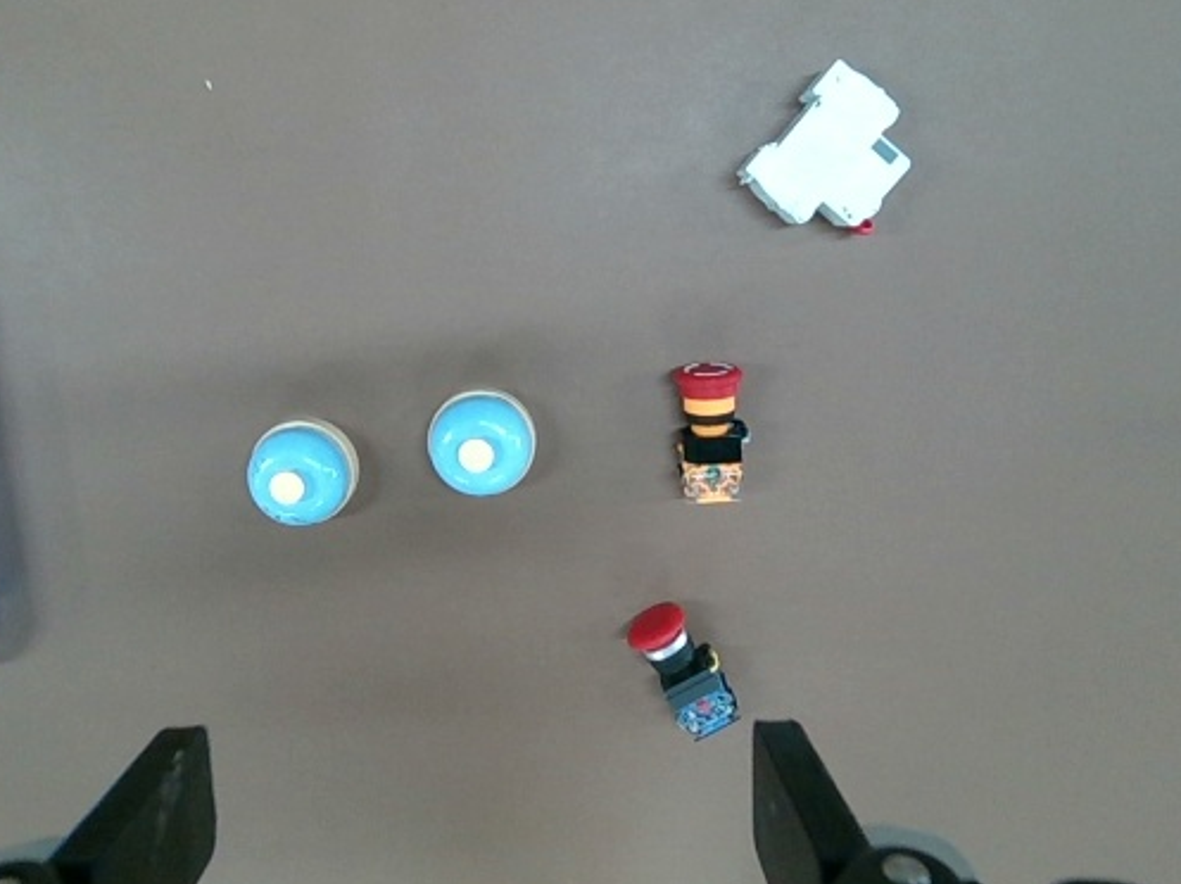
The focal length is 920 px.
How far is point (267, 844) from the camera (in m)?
0.61
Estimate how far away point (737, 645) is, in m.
0.57
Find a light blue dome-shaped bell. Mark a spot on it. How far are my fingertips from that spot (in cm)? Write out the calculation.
Where the fingertips would meet: at (482, 740), depth ≈ 16.4 cm
Light blue dome-shaped bell: at (481, 438), depth ≈ 51.3 cm
Ahead = object depth − fingertip depth = 51.3 − 16.4 = 34.9 cm
Right of the fingertips ≈ -2.3 cm
Down from the fingertips ≈ -4.1 cm
Straight-line distance = √(ahead² + right² + down²) = √(34.9² + (-2.3)² + (-4.1)²) = 35.2 cm
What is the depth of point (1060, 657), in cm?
56.0
